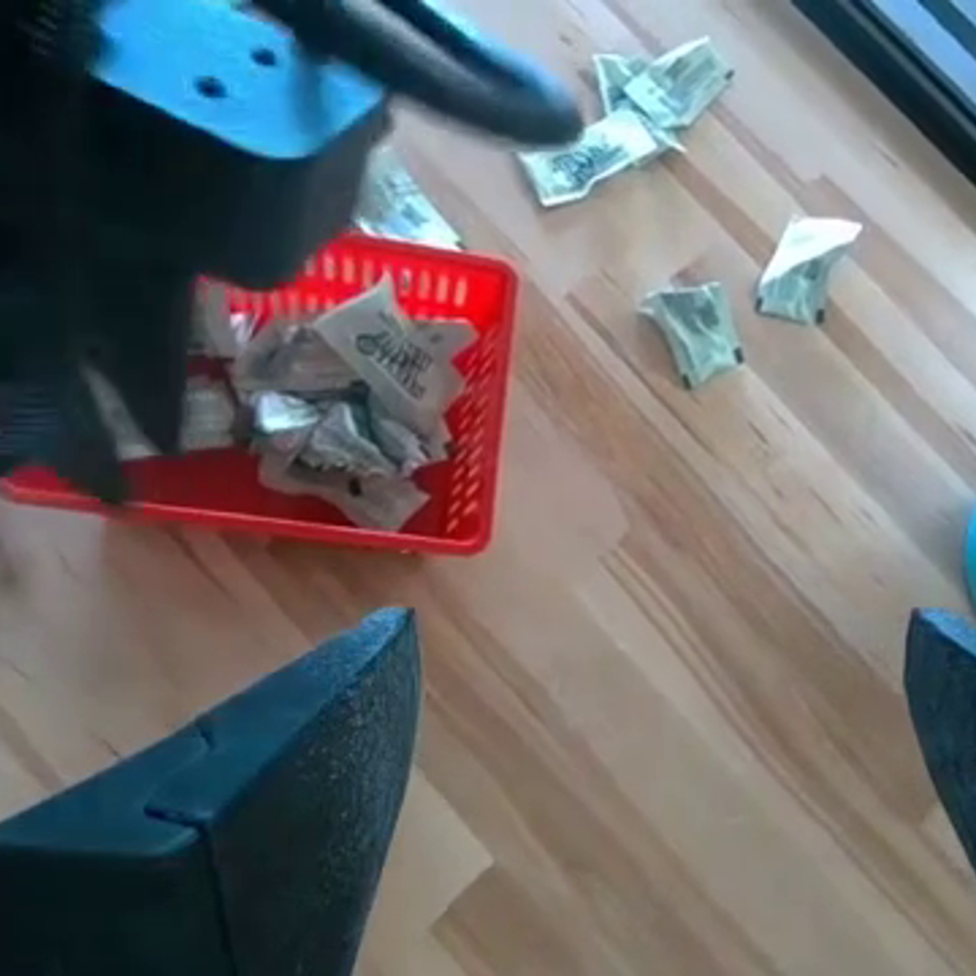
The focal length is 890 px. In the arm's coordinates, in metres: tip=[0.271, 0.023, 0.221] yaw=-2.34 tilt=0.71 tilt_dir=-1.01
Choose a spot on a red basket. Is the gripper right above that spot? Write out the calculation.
Red basket: pixel (188, 478)
Going straight down, the gripper lands at: (493, 737)
Gap right in the picture ≈ -0.120 m
Gap up in the picture ≈ 0.091 m
Picture right, in the arm's axes = (cos(yaw), sin(yaw)) = (cos(-2.34), sin(-2.34)) = (-0.696, -0.718)
Picture up, in the arm's axes = (-sin(yaw), cos(yaw)) = (0.718, -0.696)
Move = gap right × picture right + gap up × picture up = -0.120 × (-0.696, -0.718) + 0.091 × (0.718, -0.696) = (0.149, 0.023) m
Goal = tip + move = (0.271, 0.023) + (0.149, 0.023) = (0.420, 0.046) m
Length of the move = √(0.149² + 0.023²) = 0.151 m
Lined up (within 0.02 m)? 0.151 ≥ 0.02, so no
